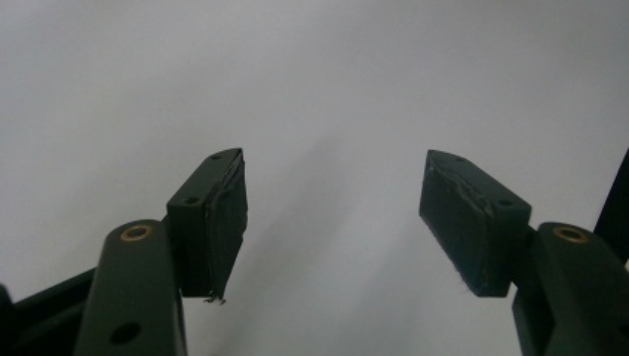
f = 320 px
**What's the difference between how far point (318, 122) is and how far point (241, 266) is from the camera, in cm? Round it. Format: JSON**
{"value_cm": 3}

**Along the viewing direction, how far away is point (445, 220), in cm? Round it. Format: JSON**
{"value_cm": 9}

**Checking: how far is point (172, 27) from my camera right now, in cm? Round it. Format: JSON**
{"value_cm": 18}

**For this image, determine the depth of point (626, 137). (in cm) Round it. Format: JSON**
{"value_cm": 20}

**I'd like the distance from the camera to point (392, 156). (in cm) Round it. Format: JSON**
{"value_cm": 17}

**Estimate the camera's range to point (432, 327). (in cm) Round it. Format: JSON**
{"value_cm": 15}

